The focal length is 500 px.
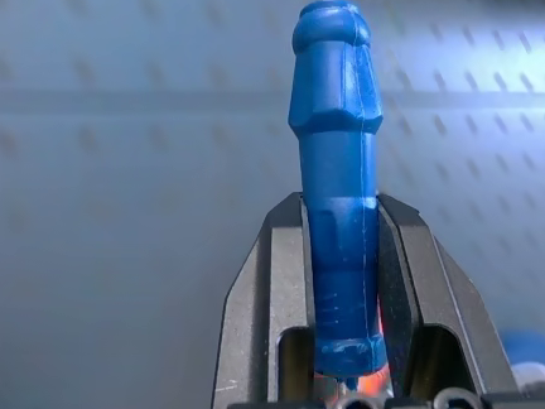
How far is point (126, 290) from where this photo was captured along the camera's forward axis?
0.648ft

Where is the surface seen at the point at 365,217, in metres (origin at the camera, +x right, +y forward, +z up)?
(0.023, 0.121, -0.003)

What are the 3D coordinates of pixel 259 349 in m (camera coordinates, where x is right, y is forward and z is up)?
(-0.002, 0.082, -0.023)

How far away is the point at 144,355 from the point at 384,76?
172 millimetres

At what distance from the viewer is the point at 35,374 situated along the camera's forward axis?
7.29 inches

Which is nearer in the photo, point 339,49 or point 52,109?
point 339,49

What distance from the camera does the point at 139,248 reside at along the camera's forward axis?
0.198 meters

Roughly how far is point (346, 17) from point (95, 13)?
0.105 metres

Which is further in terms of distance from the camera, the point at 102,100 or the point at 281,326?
the point at 102,100

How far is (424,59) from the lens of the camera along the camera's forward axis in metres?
0.263

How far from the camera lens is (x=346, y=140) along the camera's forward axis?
4.79 inches

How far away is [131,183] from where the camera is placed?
7.59 inches

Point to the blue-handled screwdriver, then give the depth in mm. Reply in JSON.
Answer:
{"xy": [338, 183], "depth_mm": 121}

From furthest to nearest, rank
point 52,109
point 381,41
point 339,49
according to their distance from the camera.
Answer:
1. point 381,41
2. point 52,109
3. point 339,49

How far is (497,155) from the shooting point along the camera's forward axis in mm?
295

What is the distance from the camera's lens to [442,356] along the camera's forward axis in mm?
85

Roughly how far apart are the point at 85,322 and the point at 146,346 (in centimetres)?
2.6

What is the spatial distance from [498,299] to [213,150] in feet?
0.680
